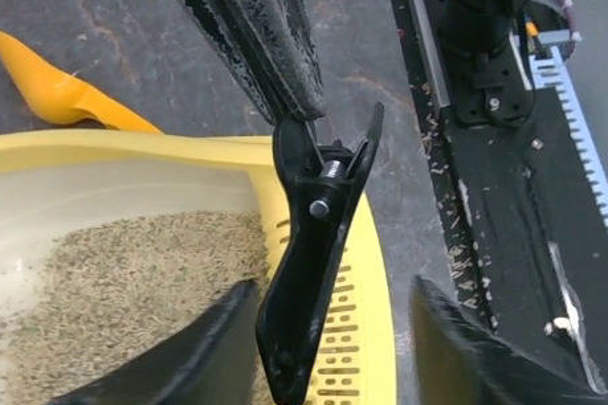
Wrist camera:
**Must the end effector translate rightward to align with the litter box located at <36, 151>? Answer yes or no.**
No.

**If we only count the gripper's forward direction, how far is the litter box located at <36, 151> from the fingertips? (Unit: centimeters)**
19.1 centimeters.

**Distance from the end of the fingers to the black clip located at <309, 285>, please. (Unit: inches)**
1.3 inches.

